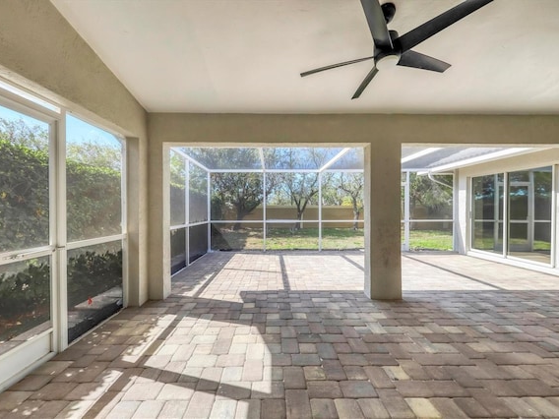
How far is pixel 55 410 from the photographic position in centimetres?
164

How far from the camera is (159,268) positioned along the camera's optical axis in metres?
3.68

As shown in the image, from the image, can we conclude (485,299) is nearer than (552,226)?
Yes

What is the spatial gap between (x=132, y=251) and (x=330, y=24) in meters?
3.42

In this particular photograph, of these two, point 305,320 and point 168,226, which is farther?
point 168,226

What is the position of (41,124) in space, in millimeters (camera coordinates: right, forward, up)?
(-2025, 2176, 725)

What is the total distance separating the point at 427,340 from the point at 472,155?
17.7ft

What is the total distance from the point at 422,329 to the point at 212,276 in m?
3.53

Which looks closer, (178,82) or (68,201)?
(68,201)

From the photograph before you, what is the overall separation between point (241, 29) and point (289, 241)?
663 cm

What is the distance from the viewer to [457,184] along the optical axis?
7.66 metres

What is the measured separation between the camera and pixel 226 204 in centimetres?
814

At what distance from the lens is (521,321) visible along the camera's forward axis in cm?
302

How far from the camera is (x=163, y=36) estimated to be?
228 centimetres

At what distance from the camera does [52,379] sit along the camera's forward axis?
1.95 m

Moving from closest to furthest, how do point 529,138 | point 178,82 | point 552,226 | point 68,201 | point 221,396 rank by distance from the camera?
1. point 221,396
2. point 68,201
3. point 178,82
4. point 529,138
5. point 552,226

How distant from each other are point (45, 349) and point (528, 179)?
834 cm

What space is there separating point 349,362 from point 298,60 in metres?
2.82

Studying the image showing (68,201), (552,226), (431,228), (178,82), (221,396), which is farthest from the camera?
(431,228)

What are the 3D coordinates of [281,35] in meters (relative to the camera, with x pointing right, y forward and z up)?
(0.02, 2.26, 1.52)

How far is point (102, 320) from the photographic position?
2934 mm

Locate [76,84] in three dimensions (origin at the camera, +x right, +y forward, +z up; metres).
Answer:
(-1.78, 2.24, 1.10)

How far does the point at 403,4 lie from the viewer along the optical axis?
194 centimetres
